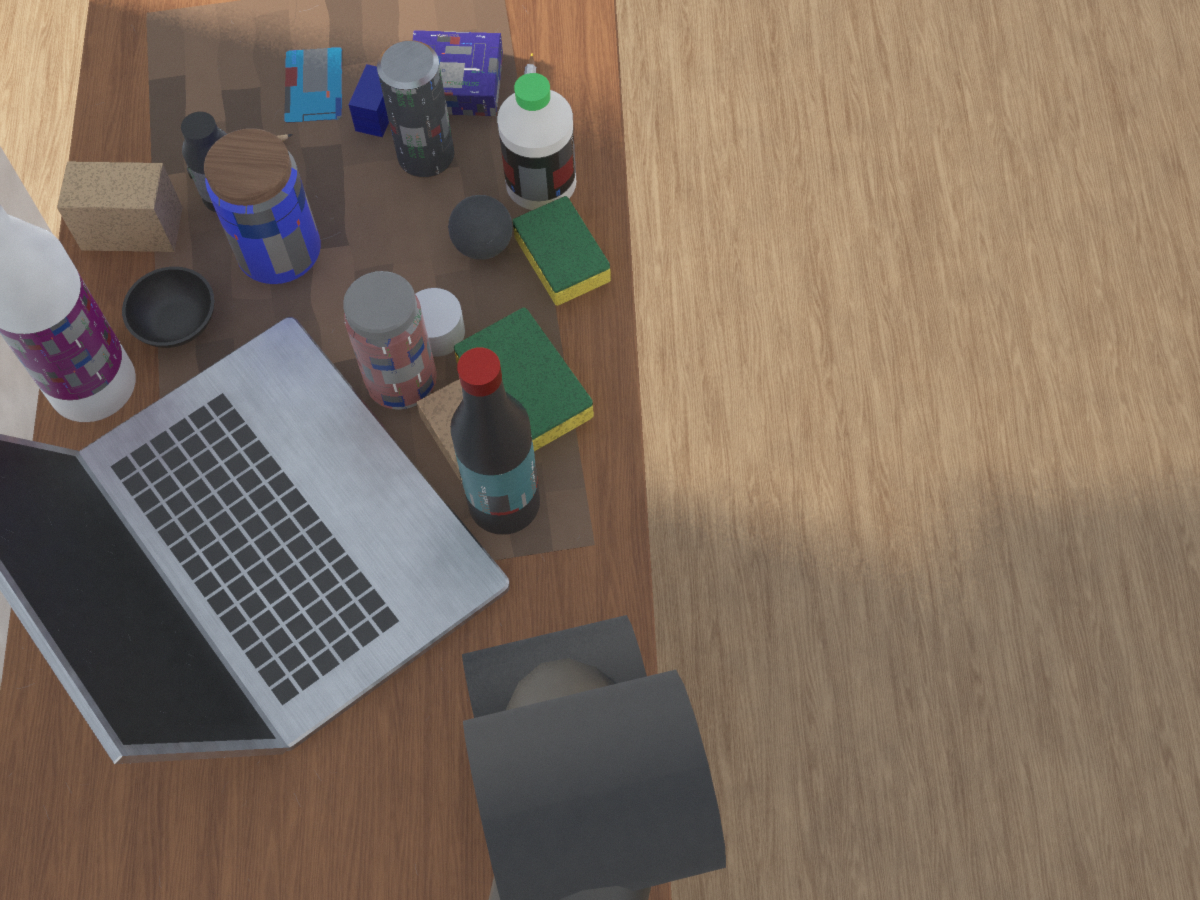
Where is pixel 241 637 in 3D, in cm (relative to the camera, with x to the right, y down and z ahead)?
(-28.4, 14.8, 124.0)

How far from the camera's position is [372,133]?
146.7cm

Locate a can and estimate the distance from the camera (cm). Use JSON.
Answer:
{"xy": [416, 108], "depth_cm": 135.2}

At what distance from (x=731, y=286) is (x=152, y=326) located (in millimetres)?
1156

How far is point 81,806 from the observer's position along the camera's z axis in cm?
119.8

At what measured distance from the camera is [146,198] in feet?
4.461

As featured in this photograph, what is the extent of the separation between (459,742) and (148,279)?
501 mm

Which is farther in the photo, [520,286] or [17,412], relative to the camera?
[17,412]

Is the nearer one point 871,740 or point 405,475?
point 405,475

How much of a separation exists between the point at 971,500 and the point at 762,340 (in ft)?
1.260

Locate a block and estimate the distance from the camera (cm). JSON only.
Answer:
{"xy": [369, 104], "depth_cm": 143.6}

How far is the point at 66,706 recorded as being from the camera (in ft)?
4.044

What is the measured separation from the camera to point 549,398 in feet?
4.300

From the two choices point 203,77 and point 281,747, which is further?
point 203,77

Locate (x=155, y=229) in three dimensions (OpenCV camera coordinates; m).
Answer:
(-0.392, -0.195, 1.384)

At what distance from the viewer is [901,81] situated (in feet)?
8.281

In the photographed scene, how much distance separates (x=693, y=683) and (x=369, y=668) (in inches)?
36.49

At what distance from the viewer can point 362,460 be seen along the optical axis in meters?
1.307

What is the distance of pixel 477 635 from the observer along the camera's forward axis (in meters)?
1.251
